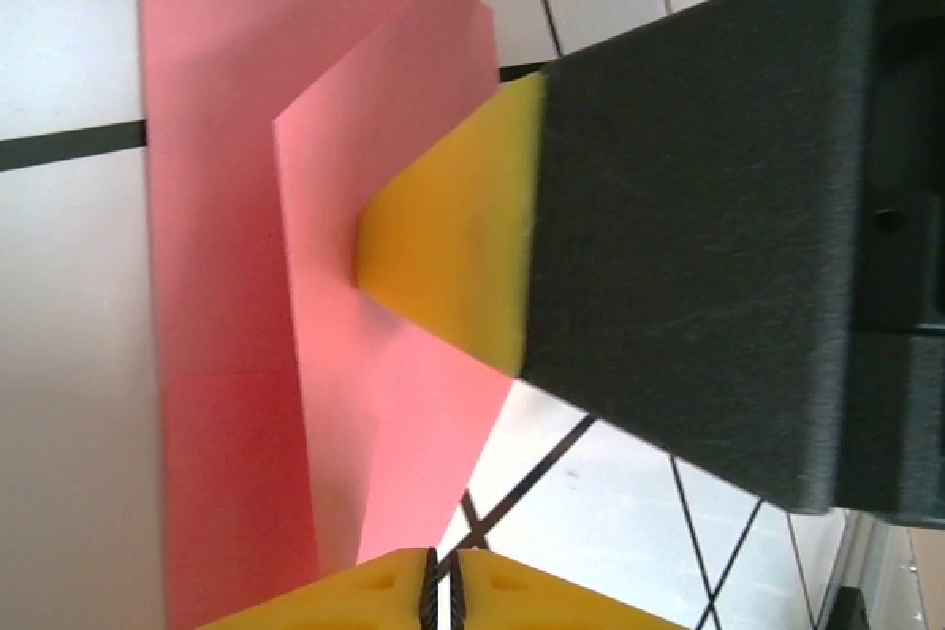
jaw alignment to the partly pink-red paper sheet at (303, 391) (centimetres; positive means right and up):
[-2.5, 1.7]
fingertips to the partly pink-red paper sheet at (303, 391) along approach axis (centimetres):
2.6
